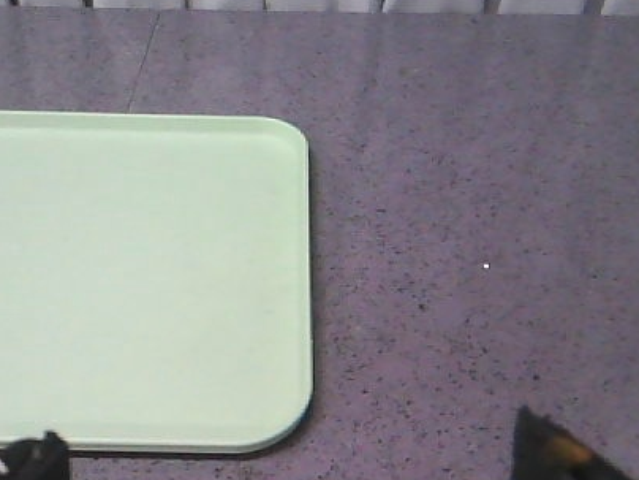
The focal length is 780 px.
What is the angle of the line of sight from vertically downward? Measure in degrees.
51

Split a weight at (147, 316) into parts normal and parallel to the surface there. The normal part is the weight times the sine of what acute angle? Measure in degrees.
90

